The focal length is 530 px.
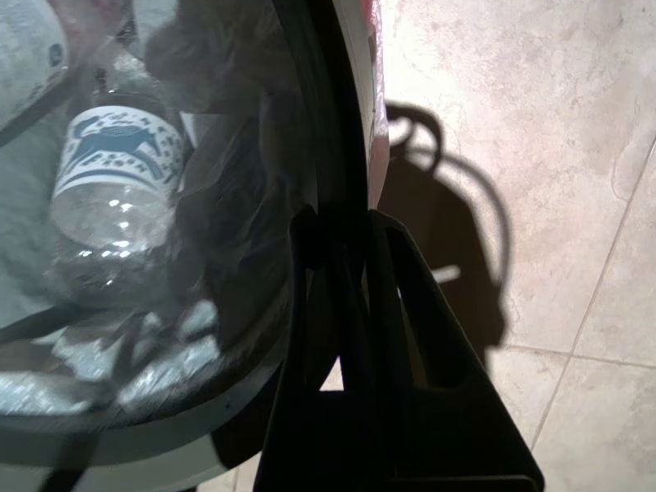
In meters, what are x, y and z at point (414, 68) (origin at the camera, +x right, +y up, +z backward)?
(0.067, 0.139, -0.412)

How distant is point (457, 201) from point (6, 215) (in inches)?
13.70

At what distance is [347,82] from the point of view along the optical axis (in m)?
0.109

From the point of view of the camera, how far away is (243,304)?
17.4cm

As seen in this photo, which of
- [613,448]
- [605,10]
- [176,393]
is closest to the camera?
[176,393]

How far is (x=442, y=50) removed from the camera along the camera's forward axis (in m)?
0.408

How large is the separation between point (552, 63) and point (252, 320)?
1.173ft

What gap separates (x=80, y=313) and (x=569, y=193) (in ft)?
1.334

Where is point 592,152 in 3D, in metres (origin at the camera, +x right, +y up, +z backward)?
(0.223, 0.079, -0.445)

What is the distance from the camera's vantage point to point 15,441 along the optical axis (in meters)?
0.179

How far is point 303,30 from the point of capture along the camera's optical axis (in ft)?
0.340

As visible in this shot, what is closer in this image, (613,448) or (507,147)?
(507,147)

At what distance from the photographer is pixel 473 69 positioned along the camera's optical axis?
0.414 m

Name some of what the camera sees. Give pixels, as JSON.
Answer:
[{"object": "clear bottle", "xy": [116, 172]}]

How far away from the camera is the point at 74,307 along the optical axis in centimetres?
20.1

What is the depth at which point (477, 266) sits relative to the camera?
0.482 meters

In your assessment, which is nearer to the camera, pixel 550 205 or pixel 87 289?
pixel 87 289
